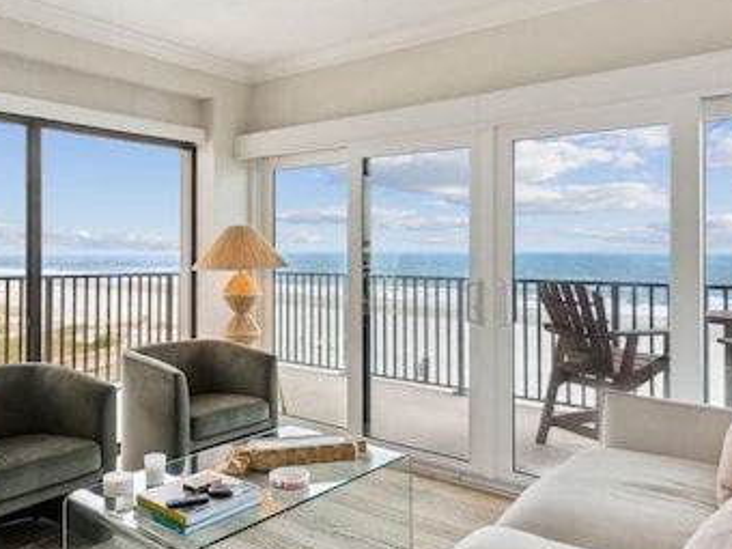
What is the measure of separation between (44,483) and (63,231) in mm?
1728

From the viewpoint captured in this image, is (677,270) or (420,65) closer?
(677,270)

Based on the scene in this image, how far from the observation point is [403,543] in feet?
9.33

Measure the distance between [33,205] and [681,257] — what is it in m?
3.33

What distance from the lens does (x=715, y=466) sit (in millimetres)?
2511

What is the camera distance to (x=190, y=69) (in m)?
4.10

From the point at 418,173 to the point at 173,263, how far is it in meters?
1.82

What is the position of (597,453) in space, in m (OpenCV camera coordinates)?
(0.84, 0.65, 2.57)

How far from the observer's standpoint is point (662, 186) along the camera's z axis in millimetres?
3173

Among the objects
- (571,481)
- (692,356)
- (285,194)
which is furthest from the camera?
(285,194)

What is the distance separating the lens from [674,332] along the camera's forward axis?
10.3 ft

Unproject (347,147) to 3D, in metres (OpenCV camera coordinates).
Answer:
(-0.13, -0.81, 4.05)

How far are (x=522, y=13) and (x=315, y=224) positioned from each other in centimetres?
180

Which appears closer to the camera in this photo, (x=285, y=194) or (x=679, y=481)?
(x=679, y=481)

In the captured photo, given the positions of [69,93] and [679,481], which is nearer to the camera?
[679,481]

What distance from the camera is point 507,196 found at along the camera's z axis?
11.6ft

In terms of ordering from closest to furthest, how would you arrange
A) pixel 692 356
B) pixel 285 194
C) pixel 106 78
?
pixel 692 356 < pixel 106 78 < pixel 285 194

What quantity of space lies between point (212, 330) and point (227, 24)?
2.04 meters

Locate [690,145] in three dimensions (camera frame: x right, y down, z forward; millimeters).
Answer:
(1418, -586, 3053)

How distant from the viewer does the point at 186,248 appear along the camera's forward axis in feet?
14.5

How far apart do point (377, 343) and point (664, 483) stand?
2.07 meters

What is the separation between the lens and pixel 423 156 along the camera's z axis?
383 cm

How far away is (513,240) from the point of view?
355cm
